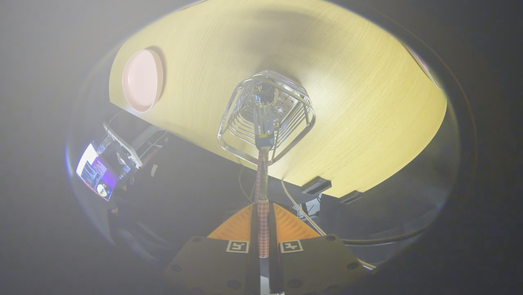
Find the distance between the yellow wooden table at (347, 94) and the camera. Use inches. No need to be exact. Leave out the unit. 6
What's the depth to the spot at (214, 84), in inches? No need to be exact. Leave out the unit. 7
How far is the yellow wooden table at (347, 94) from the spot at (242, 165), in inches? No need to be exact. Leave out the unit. 12
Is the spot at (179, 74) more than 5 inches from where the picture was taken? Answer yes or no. yes
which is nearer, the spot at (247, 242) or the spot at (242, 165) spot at (247, 242)
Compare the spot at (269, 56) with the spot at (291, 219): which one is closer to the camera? spot at (291, 219)
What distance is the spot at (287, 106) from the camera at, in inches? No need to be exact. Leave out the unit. 8
